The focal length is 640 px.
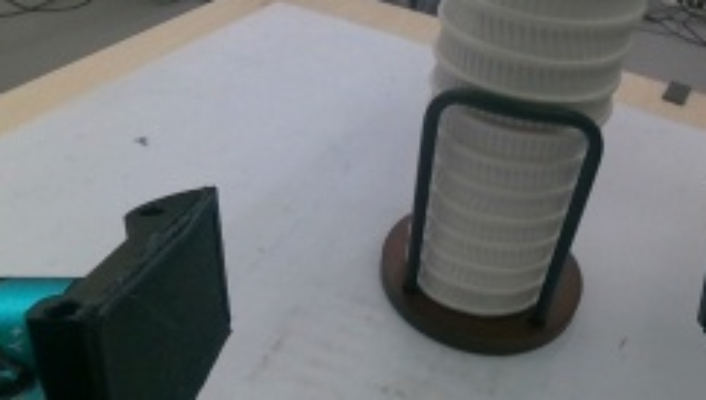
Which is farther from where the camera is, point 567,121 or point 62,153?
point 62,153

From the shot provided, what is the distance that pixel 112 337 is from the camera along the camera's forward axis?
0.226ft

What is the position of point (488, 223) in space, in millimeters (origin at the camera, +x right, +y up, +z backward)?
(59, -10, -270)

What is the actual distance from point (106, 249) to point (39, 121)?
0.467ft

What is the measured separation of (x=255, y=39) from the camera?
0.56m

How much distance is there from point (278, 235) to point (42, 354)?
0.29 m

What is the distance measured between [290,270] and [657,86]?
0.43 meters

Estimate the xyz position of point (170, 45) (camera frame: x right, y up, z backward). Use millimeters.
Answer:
(-155, 133, -562)

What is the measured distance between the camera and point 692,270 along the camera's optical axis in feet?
1.17

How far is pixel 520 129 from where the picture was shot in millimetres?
242

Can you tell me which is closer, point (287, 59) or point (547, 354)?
point (547, 354)

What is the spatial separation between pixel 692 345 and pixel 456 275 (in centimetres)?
13.3

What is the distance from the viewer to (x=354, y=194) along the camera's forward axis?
0.40 m

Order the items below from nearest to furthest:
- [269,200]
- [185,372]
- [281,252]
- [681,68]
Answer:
[185,372] → [281,252] → [269,200] → [681,68]

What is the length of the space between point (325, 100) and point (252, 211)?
14.2 centimetres

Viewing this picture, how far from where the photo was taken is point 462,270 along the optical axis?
0.29 metres

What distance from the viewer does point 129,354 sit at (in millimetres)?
72

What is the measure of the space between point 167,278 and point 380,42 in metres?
0.53

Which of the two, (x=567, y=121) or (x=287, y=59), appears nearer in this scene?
(x=567, y=121)

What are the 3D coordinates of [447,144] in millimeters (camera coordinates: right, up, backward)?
(40, 23, -261)

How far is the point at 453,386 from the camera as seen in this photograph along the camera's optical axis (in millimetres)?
285

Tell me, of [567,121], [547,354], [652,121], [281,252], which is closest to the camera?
[567,121]

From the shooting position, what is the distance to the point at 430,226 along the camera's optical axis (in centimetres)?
29.0
